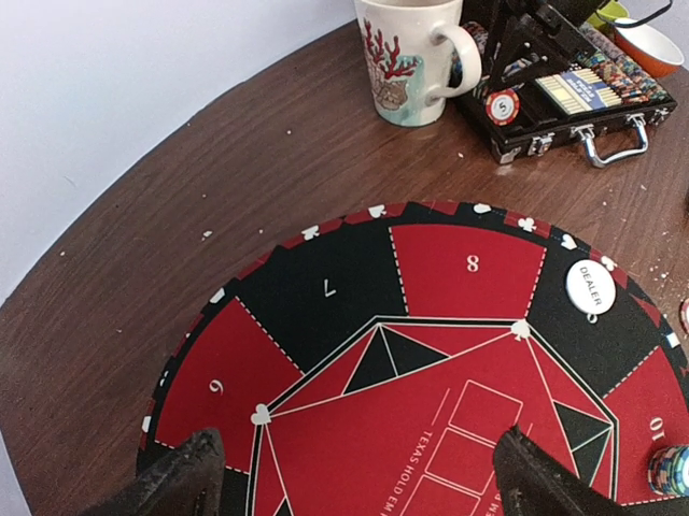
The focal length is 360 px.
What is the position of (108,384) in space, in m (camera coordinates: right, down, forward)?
(-0.226, 0.106, 0.268)

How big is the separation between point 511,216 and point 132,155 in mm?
436

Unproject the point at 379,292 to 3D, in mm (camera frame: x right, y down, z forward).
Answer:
(18, 19, 276)

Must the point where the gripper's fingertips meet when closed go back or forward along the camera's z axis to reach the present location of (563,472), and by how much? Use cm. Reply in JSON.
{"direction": "back", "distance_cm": 2.9}

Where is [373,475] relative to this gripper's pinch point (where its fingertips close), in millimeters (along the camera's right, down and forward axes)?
(11, 90, 127)

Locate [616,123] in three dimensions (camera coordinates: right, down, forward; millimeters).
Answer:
(286, -160, 305)

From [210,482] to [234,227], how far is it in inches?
10.40

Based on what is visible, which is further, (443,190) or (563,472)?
(443,190)

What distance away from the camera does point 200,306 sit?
290 mm

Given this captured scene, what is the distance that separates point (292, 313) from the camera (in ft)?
0.907

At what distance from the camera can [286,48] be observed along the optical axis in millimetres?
436

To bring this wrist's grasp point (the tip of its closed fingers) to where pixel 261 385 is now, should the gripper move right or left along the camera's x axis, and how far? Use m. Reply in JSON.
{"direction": "left", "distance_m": 0.071}

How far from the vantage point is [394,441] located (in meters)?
0.229

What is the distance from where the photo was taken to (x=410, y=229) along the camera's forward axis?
296mm

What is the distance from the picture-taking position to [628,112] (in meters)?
0.297

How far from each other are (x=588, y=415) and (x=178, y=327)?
338 mm

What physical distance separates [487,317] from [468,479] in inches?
4.71

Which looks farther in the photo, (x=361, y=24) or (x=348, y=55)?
(x=348, y=55)

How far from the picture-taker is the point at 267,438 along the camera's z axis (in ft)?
0.781

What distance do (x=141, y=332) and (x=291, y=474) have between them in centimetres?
18.2

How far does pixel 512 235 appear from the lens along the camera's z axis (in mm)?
283

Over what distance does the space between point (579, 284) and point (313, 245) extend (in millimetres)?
223

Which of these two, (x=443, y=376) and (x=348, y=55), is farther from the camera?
(x=348, y=55)

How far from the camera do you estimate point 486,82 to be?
31.7 cm

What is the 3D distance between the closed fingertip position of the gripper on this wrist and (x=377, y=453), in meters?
0.154

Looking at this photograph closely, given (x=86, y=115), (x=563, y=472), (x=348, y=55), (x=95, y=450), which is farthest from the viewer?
(x=348, y=55)

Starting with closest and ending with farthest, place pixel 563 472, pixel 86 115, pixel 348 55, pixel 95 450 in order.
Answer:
1. pixel 563 472
2. pixel 95 450
3. pixel 86 115
4. pixel 348 55
